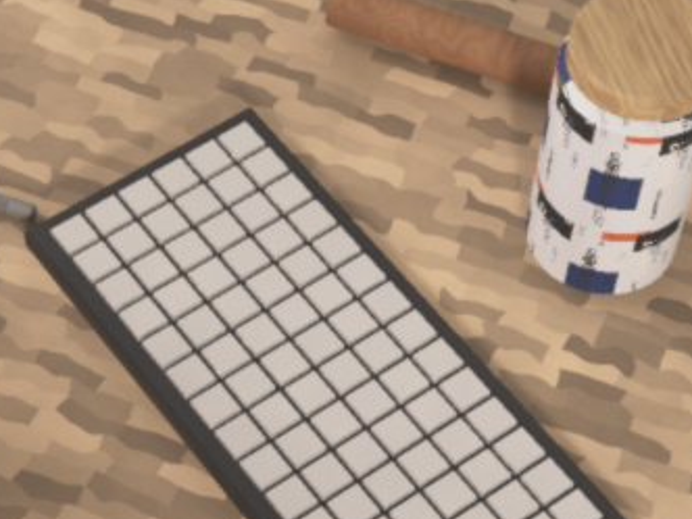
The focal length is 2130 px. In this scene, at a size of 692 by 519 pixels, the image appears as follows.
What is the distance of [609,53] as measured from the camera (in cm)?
89.5

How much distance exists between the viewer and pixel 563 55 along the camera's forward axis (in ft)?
3.009

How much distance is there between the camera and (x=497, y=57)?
1050 mm

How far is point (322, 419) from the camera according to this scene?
932 mm

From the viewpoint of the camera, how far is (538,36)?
108.7cm

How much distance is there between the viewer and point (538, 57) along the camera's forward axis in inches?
41.21

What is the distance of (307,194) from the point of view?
100.3 centimetres
